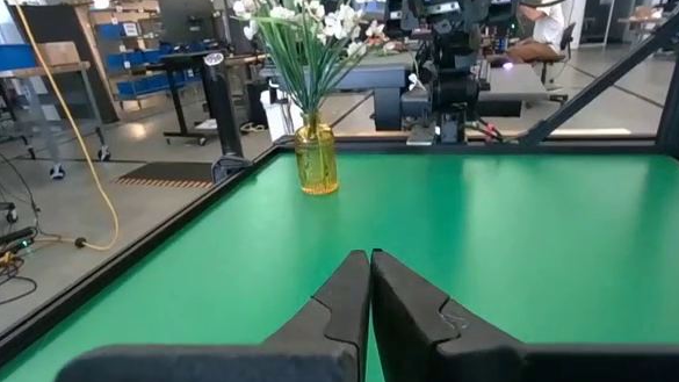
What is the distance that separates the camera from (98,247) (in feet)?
7.378

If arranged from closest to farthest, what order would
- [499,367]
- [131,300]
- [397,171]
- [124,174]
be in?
[499,367] < [131,300] < [397,171] < [124,174]

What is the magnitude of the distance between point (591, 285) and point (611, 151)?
16.81 inches

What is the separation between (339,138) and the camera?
84.4 centimetres

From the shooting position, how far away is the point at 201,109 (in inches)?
197.02

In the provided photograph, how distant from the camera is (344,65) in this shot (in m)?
0.545

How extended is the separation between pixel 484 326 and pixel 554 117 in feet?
2.381

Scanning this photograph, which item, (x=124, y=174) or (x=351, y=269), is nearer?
(x=351, y=269)

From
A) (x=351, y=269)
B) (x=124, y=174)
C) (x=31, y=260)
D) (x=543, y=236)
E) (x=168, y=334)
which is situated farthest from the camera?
(x=124, y=174)

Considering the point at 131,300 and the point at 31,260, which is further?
the point at 31,260

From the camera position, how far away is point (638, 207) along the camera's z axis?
19.08 inches

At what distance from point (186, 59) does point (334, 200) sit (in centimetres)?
405.8

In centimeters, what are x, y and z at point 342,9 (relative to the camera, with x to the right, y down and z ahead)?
(0.4, -23.2, 48.7)

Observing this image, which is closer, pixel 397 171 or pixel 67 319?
pixel 67 319

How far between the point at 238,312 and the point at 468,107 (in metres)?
0.563

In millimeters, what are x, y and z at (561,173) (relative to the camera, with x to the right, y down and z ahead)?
(356, -28, 606)

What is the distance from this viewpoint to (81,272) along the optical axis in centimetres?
201.9

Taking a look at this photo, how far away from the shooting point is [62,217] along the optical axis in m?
2.702

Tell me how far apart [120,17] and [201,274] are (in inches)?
225.11

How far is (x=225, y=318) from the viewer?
13.76 inches

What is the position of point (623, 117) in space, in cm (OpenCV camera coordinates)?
(274.8, -70.6, 364.7)

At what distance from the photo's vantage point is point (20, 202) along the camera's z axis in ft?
9.751

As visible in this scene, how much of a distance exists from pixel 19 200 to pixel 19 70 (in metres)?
1.122
